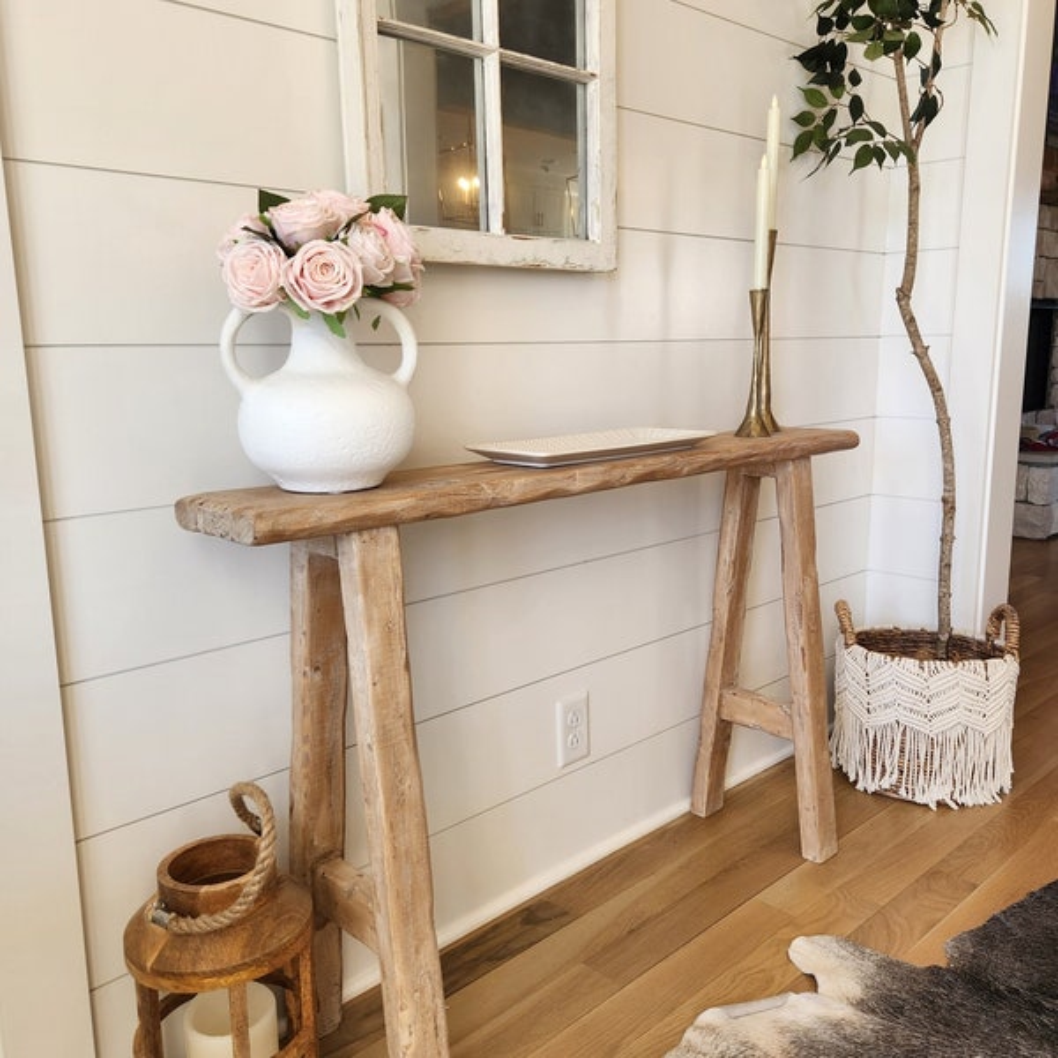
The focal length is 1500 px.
<question>i wonder if the white ceramic vase is wider than 0.1 m</question>
<answer>Yes</answer>
<question>i wonder if the macrame plant basket at (926, 711) is wider than 0.5 m</question>
<answer>No</answer>
<question>Length of the brass candlestick at (760, 358)? (in m)</question>
<answer>About 0.4 m</answer>
<question>How far away does the macrame plant basket at (926, 711) sit from the point where this was shot? (in m)</question>
<answer>About 3.0 m</answer>
<question>Could you check which is nearer to the camera, the white ceramic vase or the brass candlestick at (760, 358)?</question>
<answer>The white ceramic vase</answer>
